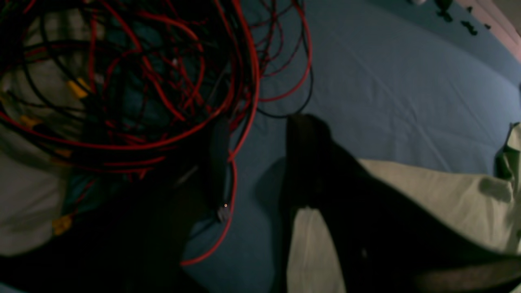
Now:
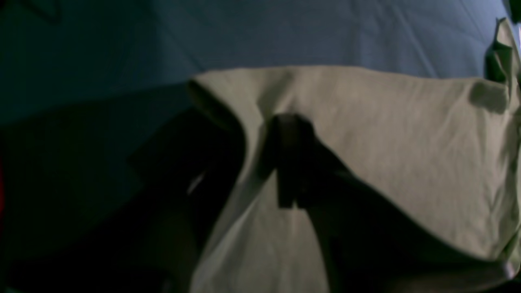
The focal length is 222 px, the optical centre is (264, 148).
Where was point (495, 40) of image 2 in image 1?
[505, 145]
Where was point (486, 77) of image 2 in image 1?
[496, 173]
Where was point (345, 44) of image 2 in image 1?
[386, 148]
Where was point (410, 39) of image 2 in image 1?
[430, 145]
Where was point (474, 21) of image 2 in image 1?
[483, 132]
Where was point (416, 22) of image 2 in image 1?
[434, 134]
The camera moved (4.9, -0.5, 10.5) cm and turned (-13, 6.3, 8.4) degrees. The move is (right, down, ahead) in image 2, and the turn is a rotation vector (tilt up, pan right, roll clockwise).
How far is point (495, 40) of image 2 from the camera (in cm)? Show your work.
In image 1: (505, 145)
Lens distortion: too large to triangulate
Depth by eye ≈ 27.3 cm
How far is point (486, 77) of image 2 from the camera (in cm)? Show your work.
In image 1: (496, 173)
Lens distortion: small
With the camera's turn undone = (496, 173) rotated by (13, -6.3, -8.4) degrees = (451, 93)
Parallax in x = 451 - 486 = -35 px
Pixels from centre = 451 - 264 = 187 px
Depth = (focal length × move right - pixels from centre × move ahead) / parallax = (222 × 4.9 - 187 × 10.5) / (-35) = (1087.8 - 1963.5) / (-35) = -875.7 / (-35) = 25.0 cm
